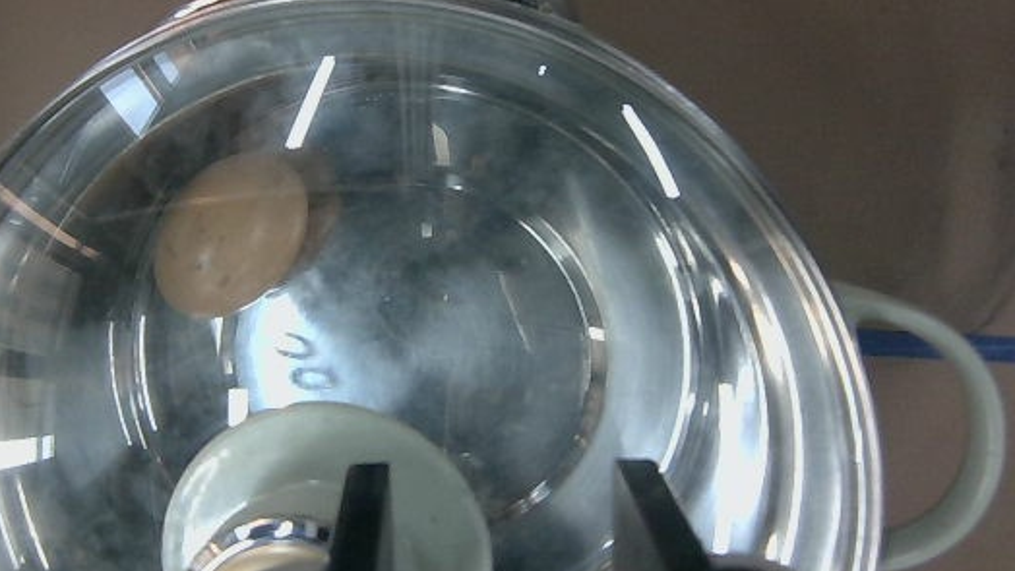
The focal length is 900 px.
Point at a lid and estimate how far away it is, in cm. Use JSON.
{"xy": [370, 186], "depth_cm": 29.4}
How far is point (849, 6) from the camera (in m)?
0.319
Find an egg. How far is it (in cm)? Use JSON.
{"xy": [231, 233], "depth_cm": 27.4}
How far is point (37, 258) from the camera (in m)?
0.236
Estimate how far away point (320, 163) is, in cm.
28.3
